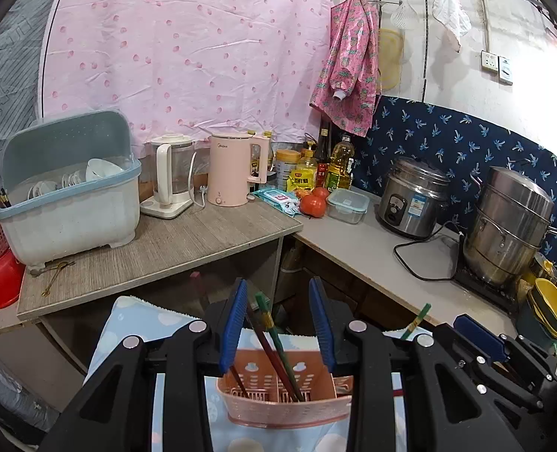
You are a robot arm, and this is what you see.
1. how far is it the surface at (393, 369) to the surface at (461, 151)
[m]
distance from the surface at (393, 369) to the surface at (461, 151) is roughly 1.017 m
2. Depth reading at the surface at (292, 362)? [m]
The z-distance from the camera to the surface at (292, 362) is 0.239 m.
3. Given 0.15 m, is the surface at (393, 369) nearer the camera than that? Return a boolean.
True
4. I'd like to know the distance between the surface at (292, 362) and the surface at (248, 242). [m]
The vector from the surface at (292, 362) to the surface at (248, 242) has a length of 0.361 m.
